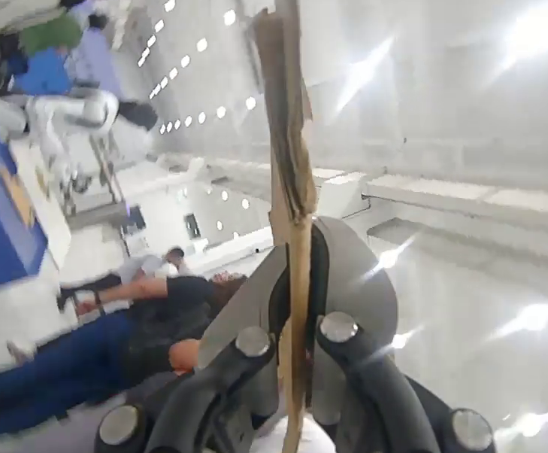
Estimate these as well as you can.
farther from camera (point <258, 297> vs point <358, 442>): point <258, 297>
farther from camera (point <30, 265> vs point <168, 434>): point <30, 265>
farther from camera (point <147, 89> vs point <269, 360>): point <147, 89>
camera range to point <297, 165> (cm): 9.6
estimated 3D distance, point <269, 360> to point <147, 89> (cm): 757.8
